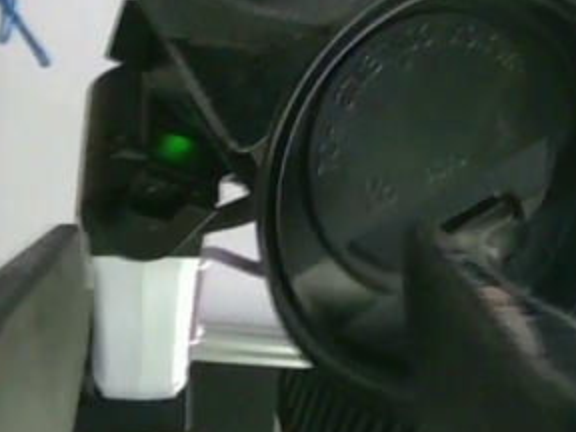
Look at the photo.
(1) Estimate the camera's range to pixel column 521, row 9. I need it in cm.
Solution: Roughly 16.7 cm
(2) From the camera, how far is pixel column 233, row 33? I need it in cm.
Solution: Roughly 19.0 cm
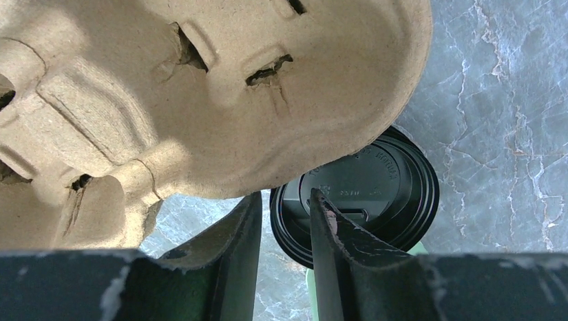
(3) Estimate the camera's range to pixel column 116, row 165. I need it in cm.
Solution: Roughly 10.1 cm
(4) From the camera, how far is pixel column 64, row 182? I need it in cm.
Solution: Roughly 14.9 cm
